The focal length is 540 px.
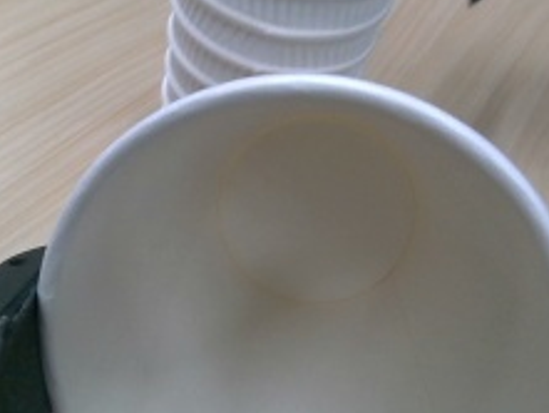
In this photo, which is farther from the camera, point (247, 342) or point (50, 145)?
point (50, 145)

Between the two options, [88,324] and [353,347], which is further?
[353,347]

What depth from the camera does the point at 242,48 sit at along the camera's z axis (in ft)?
0.588

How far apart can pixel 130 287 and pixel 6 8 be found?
0.292 metres

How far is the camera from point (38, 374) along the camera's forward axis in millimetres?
77

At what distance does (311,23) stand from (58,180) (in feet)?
0.470

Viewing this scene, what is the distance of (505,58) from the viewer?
40.1cm

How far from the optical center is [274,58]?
180mm

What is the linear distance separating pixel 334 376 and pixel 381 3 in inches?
5.00

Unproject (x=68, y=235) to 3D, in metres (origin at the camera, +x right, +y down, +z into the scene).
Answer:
(-0.029, 0.004, 0.074)

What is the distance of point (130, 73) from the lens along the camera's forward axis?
0.305 metres

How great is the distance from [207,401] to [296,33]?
11.8cm

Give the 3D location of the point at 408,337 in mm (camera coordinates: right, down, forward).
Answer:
(26, 26, 107)

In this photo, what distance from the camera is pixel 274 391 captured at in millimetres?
104

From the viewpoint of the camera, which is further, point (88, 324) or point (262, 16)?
point (262, 16)

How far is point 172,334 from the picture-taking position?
0.101 metres

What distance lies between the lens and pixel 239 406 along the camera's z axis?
99 millimetres

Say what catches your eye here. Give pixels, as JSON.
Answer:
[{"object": "cup", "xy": [314, 314]}]
